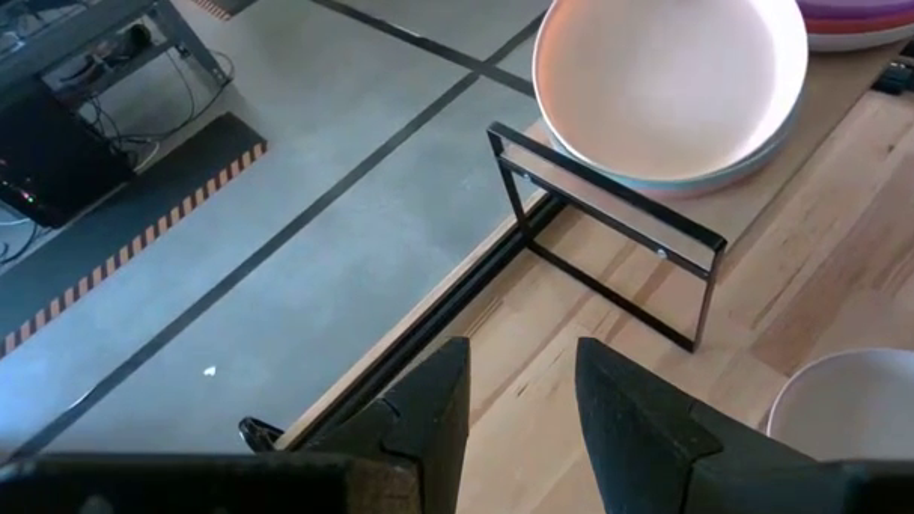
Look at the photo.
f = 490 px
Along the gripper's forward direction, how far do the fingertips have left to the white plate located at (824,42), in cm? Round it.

Approximately 31 centimeters.

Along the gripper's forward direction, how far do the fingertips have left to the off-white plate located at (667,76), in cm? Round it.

Approximately 33 centimeters.

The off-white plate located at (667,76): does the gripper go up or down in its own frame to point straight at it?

Up.

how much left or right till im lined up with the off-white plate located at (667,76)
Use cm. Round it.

Right by 14 centimeters.

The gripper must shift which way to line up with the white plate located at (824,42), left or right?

Right.

